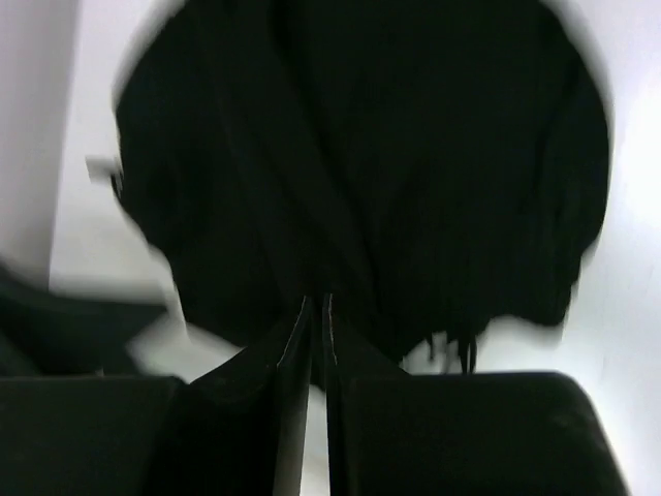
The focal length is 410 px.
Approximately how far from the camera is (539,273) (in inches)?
10.53

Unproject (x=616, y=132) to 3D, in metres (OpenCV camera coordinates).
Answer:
(0.179, -0.075, 0.255)

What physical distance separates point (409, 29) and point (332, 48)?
0.064 meters

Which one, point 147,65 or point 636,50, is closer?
point 636,50

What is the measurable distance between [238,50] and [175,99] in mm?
94

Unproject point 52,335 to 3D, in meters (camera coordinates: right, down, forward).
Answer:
(-0.154, 0.046, 0.221)

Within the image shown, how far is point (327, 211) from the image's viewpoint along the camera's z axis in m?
0.305

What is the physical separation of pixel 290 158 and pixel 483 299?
0.176m

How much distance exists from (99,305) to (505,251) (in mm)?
259

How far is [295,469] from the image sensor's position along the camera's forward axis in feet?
0.350

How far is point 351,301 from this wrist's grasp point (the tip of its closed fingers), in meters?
0.159

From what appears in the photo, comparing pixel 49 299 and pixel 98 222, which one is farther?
pixel 98 222

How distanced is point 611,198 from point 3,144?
0.700 metres

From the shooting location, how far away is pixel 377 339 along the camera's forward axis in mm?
315

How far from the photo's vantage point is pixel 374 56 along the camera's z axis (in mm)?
310

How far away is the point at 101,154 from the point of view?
495mm

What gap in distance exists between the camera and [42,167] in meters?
0.561

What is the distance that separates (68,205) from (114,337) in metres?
0.380

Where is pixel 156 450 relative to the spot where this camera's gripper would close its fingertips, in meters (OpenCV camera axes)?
(-0.010, -0.002, -0.115)

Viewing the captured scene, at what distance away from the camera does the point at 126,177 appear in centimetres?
43.2

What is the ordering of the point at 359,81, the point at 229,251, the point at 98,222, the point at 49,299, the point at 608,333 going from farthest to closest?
1. the point at 98,222
2. the point at 229,251
3. the point at 359,81
4. the point at 608,333
5. the point at 49,299

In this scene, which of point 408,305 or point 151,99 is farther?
point 151,99

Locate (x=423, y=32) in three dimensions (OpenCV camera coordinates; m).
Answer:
(0.066, -0.157, 0.291)

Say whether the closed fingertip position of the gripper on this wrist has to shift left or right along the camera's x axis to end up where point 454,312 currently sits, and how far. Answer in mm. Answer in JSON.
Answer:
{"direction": "right", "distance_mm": 94}

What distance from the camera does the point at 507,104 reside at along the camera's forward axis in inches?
10.41

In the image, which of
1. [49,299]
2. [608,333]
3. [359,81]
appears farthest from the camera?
[359,81]

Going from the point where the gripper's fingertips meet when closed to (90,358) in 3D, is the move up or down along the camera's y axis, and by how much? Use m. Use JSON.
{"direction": "down", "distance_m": 0.042}
